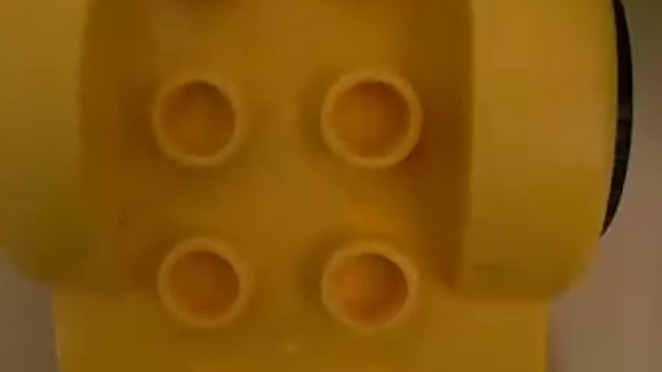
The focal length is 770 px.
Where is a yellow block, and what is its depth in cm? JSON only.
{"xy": [290, 109], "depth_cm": 7.2}
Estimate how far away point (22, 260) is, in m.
0.072
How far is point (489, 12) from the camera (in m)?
0.064
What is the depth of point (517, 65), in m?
0.063
